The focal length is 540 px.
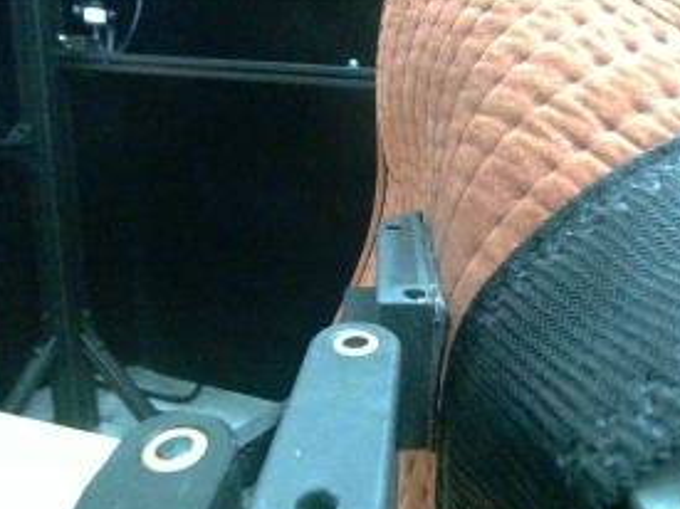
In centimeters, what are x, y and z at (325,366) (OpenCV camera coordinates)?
(-0.2, 1.5, 7.5)

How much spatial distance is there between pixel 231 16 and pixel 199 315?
0.78 meters

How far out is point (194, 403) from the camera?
164.5 cm

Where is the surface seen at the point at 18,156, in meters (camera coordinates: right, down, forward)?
(-0.703, -0.216, 1.235)

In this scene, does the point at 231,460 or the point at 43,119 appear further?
the point at 43,119

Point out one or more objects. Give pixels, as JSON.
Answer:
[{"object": "black inner band", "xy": [666, 317]}]

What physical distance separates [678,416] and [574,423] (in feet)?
0.04

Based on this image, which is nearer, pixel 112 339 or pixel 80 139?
pixel 80 139

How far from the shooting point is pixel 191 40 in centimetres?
127.3

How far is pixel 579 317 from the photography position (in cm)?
6.4

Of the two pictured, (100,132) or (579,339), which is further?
(100,132)

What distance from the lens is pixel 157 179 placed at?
1.40 meters

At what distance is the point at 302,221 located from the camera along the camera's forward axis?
130.2 centimetres

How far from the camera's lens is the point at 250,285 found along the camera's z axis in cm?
142.0

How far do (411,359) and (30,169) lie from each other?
1396 mm

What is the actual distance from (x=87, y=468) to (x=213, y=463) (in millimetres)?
503

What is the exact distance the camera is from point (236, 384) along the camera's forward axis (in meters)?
1.56

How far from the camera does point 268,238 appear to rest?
1.35 m
